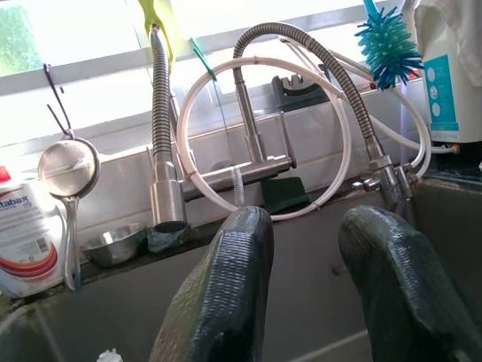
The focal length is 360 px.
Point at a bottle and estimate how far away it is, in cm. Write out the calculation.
Position in the image: (32, 224)
Edges: (32, 178), (32, 294)
Size in pixels = 294 - 178 = 116 px
True size ≈ 13.7 cm
Distance = focal length * true size / size in pixels = 360 * 13.7 / 116 = 42.5 cm
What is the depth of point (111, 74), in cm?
48.4
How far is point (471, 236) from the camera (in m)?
0.419
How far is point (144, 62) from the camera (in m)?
0.490
